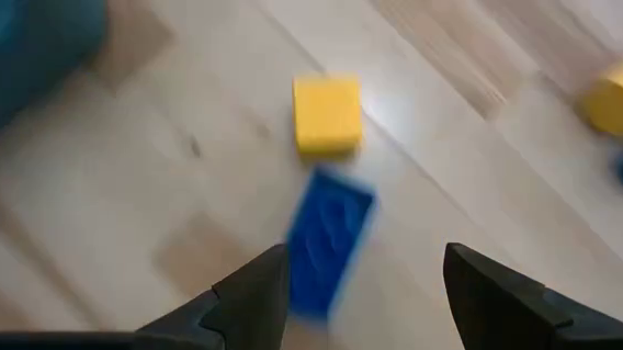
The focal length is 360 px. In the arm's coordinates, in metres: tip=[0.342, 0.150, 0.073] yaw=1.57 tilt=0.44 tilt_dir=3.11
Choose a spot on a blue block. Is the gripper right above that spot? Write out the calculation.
Blue block: at (327, 252)
Spot straight below the gripper: (352, 250)
Offset right in the image ≈ -0.012 m
Offset up in the image ≈ -0.002 m
Image right, in the arm's axes = (cos(yaw), sin(yaw)) = (cos(1.57), sin(1.57)) = (0.001, 1.000)
Image up, in the arm's axes = (-sin(yaw), cos(yaw)) = (-1.000, 0.001)
Move = offset right × image right + offset up × image up = -0.012 × (0.001, 1.000) + (-0.002) × (-1.000, 0.001) = (0.002, -0.012) m
Goal = tip + move = (0.342, 0.150) + (0.002, -0.012) = (0.344, 0.138) m
Distance to move = √(0.002² + (-0.012)²) = 0.012 m
Lined up (within 0.02 m)? 0.012 < 0.02, so yes
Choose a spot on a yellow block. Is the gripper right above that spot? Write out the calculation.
Yellow block: at (327, 114)
Spot straight below the gripper: (352, 250)
Offset right in the image ≈ -0.012 m
Offset up in the image ≈ 0.059 m
Image right, in the arm's axes = (cos(yaw), sin(yaw)) = (cos(1.57), sin(1.57)) = (0.001, 1.000)
Image up, in the arm's axes = (-sin(yaw), cos(yaw)) = (-1.000, 0.001)
Move = offset right × image right + offset up × image up = -0.012 × (0.001, 1.000) + 0.059 × (-1.000, 0.001) = (-0.059, -0.012) m
Goal = tip + move = (0.342, 0.150) + (-0.059, -0.012) = (0.283, 0.138) m
Distance to move = √((-0.059)² + (-0.012)²) = 0.060 m
Lined up (within 0.02 m)? 0.060 ≥ 0.02, so no
